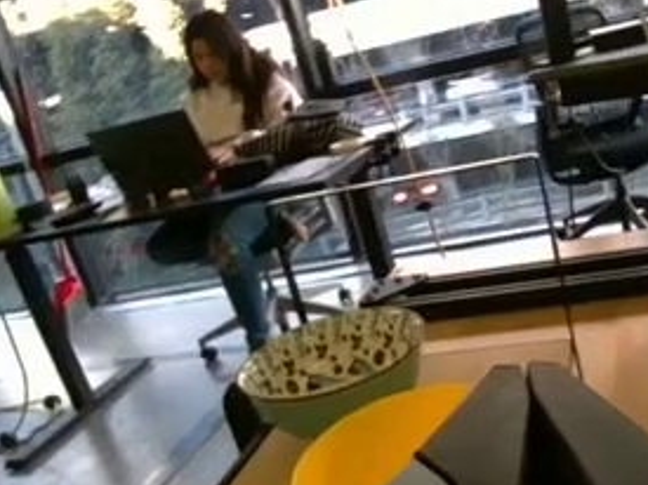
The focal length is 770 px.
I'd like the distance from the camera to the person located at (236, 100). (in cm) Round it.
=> approximately 266 cm
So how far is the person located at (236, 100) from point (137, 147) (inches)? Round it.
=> approximately 18 in
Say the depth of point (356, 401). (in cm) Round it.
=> approximately 44 cm
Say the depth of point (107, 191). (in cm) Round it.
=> approximately 256 cm
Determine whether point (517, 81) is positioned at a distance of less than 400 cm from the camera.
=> yes
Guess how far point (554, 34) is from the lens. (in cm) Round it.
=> approximately 122 cm
